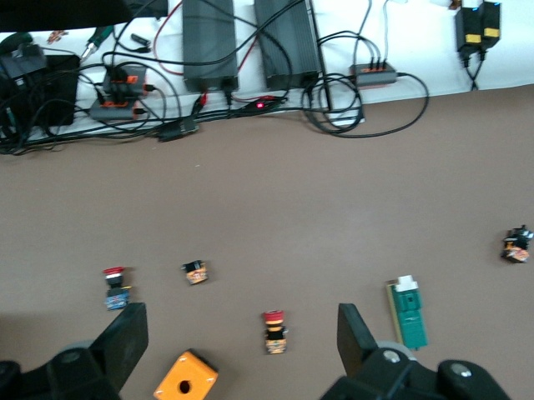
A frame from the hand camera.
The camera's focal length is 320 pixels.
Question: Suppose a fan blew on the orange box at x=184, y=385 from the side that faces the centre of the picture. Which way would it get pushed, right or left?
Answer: Left.

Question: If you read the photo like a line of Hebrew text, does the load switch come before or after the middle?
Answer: Before.

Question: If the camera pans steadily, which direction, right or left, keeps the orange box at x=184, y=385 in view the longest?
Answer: Left.

